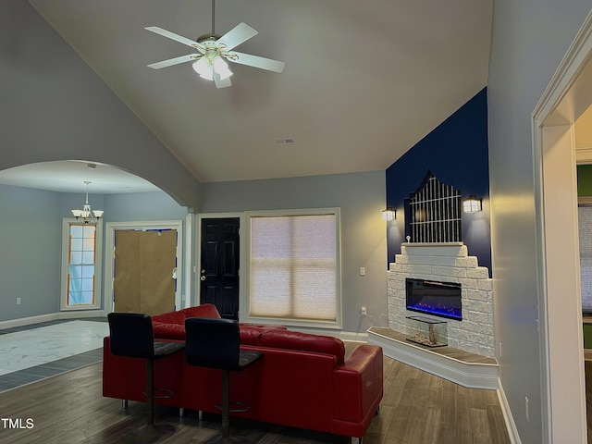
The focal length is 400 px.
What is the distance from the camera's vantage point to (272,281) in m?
6.98

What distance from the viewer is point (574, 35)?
4.52 feet

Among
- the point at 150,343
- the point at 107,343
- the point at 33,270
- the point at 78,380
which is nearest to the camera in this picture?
the point at 150,343

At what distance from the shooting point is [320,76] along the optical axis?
15.5ft

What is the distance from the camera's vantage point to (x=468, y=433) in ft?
10.6

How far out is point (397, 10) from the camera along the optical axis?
375 cm

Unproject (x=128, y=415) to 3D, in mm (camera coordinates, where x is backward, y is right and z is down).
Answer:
(-3600, -1511, 1744)

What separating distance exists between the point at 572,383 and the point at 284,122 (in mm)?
4575

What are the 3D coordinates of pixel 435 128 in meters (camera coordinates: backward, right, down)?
(-5.35, 1.86, -1.26)

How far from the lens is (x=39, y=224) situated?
833 centimetres

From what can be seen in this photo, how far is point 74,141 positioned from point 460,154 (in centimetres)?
467

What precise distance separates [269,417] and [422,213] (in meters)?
3.51

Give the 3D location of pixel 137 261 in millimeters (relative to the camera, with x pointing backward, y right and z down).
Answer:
(-8805, -3491, 865)

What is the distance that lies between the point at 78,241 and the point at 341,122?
22.1ft

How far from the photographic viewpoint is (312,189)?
22.3 ft

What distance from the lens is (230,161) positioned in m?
6.71

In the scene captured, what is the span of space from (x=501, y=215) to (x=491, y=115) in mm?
1221

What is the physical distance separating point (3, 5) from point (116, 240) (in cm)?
585

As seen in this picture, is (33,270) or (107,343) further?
(33,270)

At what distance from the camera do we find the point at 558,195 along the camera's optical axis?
1915 millimetres

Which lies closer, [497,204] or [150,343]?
[150,343]

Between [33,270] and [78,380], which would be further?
[33,270]

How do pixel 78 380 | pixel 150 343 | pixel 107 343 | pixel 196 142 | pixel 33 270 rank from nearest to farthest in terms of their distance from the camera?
1. pixel 150 343
2. pixel 107 343
3. pixel 78 380
4. pixel 196 142
5. pixel 33 270
